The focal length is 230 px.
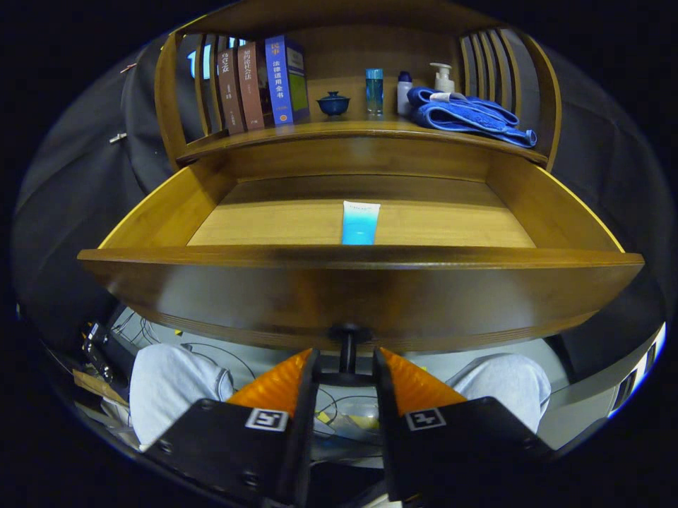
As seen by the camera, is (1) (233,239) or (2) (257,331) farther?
(1) (233,239)

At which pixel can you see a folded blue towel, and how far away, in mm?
[467, 116], 216 mm

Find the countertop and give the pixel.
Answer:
(343, 132)

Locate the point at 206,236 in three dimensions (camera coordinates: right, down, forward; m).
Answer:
(-0.191, -0.031, 0.294)

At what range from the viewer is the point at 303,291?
0.113 m

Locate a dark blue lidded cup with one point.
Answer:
[334, 103]

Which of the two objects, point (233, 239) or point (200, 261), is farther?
point (233, 239)

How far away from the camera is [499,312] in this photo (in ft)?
0.387

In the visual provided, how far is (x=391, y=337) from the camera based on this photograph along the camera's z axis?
144mm

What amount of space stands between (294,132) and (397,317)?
257 millimetres

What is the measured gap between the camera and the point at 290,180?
15.71 inches

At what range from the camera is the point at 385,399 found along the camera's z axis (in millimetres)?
75

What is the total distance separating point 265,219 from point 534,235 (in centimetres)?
38.1

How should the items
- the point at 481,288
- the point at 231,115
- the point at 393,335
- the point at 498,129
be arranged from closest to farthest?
the point at 481,288
the point at 393,335
the point at 498,129
the point at 231,115

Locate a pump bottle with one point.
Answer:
(442, 76)

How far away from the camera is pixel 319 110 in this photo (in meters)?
0.495

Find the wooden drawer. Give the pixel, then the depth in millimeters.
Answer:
(357, 288), 109 millimeters

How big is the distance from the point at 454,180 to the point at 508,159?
122 millimetres

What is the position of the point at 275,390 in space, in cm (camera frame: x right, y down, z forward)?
(-2.9, 6.8, 8.2)

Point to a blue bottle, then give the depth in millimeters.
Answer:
(373, 90), 386 millimeters

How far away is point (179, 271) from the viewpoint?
0.114 m

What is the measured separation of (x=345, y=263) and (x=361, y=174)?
343 millimetres

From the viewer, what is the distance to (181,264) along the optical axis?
0.361ft
